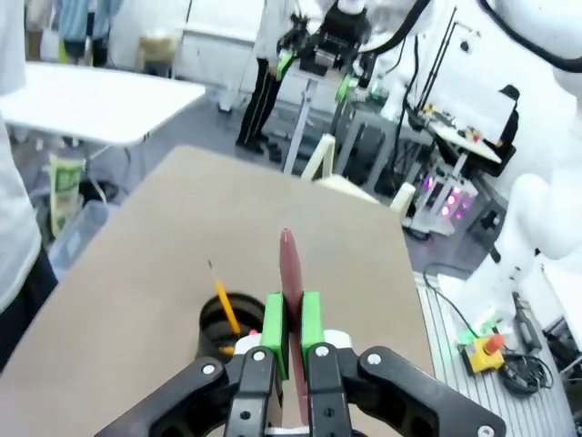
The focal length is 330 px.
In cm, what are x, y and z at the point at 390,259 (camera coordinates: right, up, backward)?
(20.4, -7.4, -67.0)

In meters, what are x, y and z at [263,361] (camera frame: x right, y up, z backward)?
(-0.010, -0.046, -0.104)

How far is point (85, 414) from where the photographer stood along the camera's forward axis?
11.17 inches

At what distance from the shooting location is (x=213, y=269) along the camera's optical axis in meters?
0.52

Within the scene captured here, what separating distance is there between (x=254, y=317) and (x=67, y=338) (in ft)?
0.85

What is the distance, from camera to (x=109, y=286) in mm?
436

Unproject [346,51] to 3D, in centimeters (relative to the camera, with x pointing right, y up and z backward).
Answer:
(8.1, 25.9, -44.5)

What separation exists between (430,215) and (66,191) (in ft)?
8.92

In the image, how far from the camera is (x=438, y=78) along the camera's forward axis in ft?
7.82

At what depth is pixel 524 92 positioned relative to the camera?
9.843 ft

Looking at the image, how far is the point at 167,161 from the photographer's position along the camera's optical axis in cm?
73.4

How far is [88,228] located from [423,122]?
2.46 m

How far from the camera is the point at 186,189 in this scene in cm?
66.9

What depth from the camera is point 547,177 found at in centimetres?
258.8

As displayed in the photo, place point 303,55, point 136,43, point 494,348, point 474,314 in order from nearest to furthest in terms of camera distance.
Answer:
point 303,55
point 494,348
point 474,314
point 136,43

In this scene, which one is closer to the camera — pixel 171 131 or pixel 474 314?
pixel 474 314

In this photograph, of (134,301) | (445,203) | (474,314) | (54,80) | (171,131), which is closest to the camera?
(134,301)

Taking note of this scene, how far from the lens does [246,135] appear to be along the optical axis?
2.85 m

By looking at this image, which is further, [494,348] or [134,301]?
[494,348]

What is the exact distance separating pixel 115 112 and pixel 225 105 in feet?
8.83

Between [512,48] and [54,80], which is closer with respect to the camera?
[54,80]

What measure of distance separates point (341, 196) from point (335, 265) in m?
0.26

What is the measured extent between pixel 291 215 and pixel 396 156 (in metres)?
2.35
